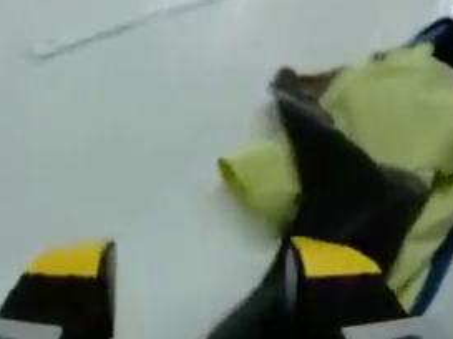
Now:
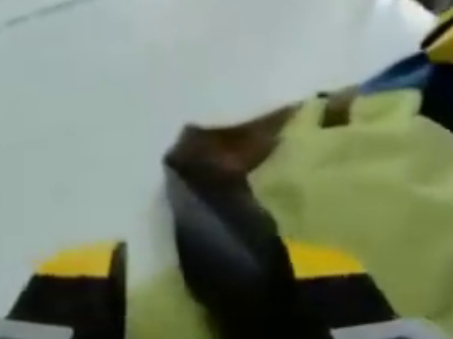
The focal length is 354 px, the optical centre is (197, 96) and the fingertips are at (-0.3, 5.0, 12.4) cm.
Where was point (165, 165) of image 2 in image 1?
[269, 88]
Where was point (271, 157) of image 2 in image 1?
[336, 86]
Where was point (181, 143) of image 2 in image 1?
[278, 81]
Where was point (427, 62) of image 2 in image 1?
[442, 25]
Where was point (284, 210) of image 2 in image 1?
[340, 113]
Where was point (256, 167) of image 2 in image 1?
[323, 93]
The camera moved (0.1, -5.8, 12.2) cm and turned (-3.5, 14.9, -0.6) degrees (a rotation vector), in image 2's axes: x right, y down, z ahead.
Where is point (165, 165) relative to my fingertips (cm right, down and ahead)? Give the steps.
Same point in image 1: (269, 88)
Lens distortion: small
With the camera's turn undone = (269, 88) rotated by (3.5, -14.9, 0.6) degrees = (176, 67)
Shift in y = 67 - 165 = -98 px
Pixels from centre = 67 - 96 = -29 px
Depth = (focal length * move down - pixels from centre * move ahead) / shift = (354 * (-5.8) - (-29) * 12.2) / (-98) = (-2053.2 - (-353.8)) / (-98) = -1699.4 / (-98) = 17.3 cm
Right of the camera = (x - centre x) * depth / focal length = (165 - 197) * 17.3 / 354 = -1.6 cm
Down from the camera = (y - centre y) * depth / focal length = (165 - 96) * 17.3 / 354 = 3.4 cm
Offset = (right, down, depth) - fingertips = (-1.6, 3.4, 17.3) - (-0.3, 5.0, 12.4) = (-1.3, -1.6, 4.9) cm
Between the fingers? no
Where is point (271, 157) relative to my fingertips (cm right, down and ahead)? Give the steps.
Same point in image 1: (336, 86)
Lens distortion: small
With the camera's turn undone = (336, 86) rotated by (3.5, -14.9, 0.6) degrees = (238, 66)
Shift in y = 66 - 157 = -91 px
Pixels from centre = 66 - 96 = -30 px
Depth = (focal length * move down - pixels from centre * move ahead) / shift = (354 * (-5.8) - (-30) * 12.2) / (-91) = (-2053.2 - (-366)) / (-91) = -1687.2 / (-91) = 18.5 cm
Right of the camera: about 4.0 cm
Down from the camera: about 3.3 cm
Offset = (right, down, depth) - fingertips = (4.0, 3.3, 18.5) - (-0.3, 5.0, 12.4) = (4.3, -1.7, 6.1) cm
Between the fingers? no
